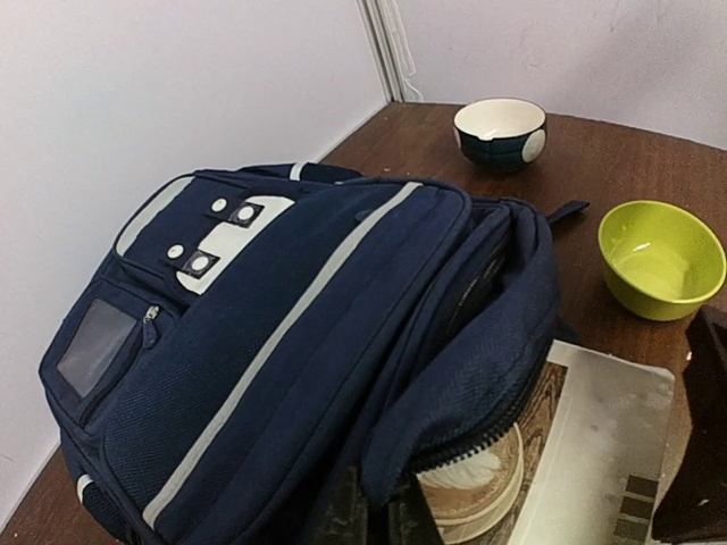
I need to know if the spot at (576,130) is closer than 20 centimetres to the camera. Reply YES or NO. NO
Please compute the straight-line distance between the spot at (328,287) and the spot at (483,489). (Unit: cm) 11.7 centimetres
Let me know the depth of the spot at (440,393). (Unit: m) 0.088 metres
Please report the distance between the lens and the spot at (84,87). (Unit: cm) 29.2 centimetres
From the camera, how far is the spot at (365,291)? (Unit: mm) 172 millimetres
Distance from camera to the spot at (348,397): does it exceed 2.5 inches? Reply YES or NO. YES
